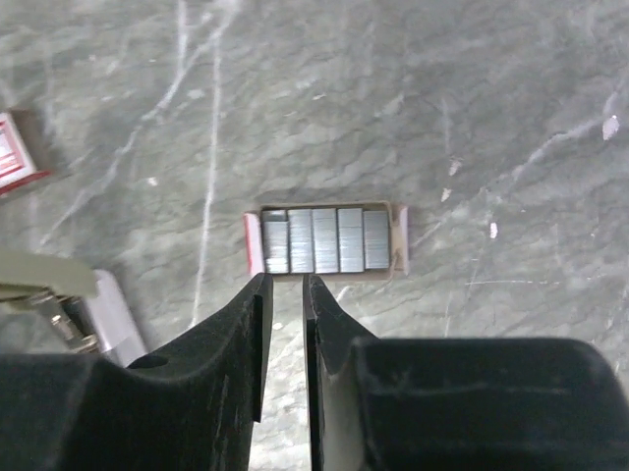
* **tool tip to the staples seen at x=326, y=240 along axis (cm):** 6
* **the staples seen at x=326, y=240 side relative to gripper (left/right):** right
